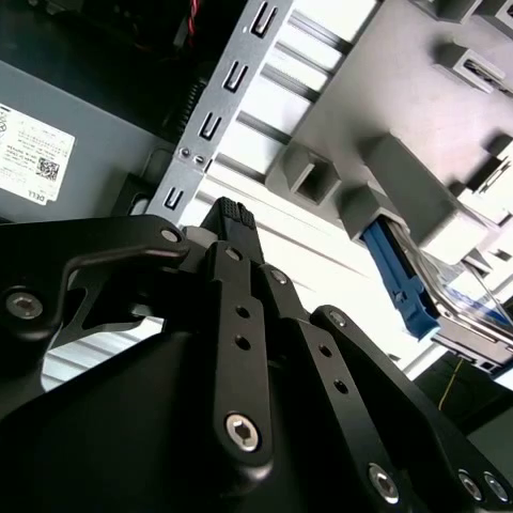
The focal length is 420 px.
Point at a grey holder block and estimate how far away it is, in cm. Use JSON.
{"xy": [453, 58], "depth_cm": 29.1}
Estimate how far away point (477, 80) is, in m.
0.290
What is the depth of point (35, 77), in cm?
18.4
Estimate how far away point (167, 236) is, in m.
0.117
